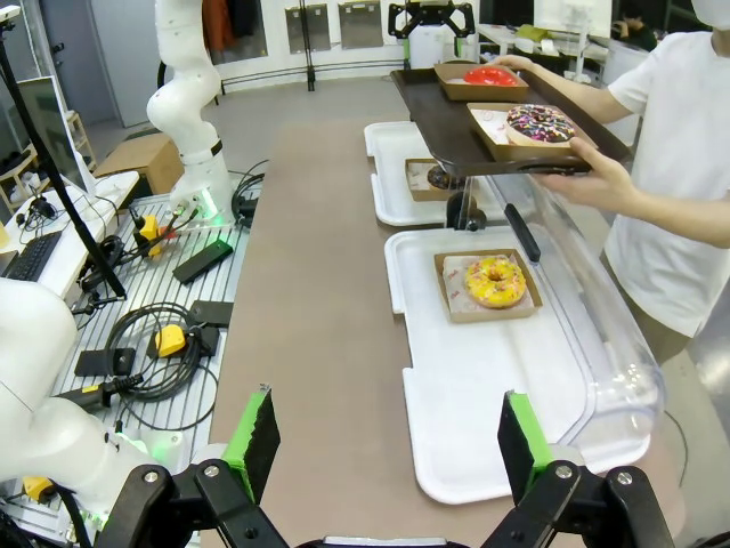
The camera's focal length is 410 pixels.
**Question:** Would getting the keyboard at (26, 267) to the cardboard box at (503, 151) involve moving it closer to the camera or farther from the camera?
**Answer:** closer

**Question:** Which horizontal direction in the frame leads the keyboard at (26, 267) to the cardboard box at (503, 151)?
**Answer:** right

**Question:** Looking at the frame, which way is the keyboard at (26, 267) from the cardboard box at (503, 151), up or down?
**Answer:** down

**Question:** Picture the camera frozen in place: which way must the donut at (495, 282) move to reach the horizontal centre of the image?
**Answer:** left

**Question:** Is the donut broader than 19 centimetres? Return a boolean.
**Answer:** false

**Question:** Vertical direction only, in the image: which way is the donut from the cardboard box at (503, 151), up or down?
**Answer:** down

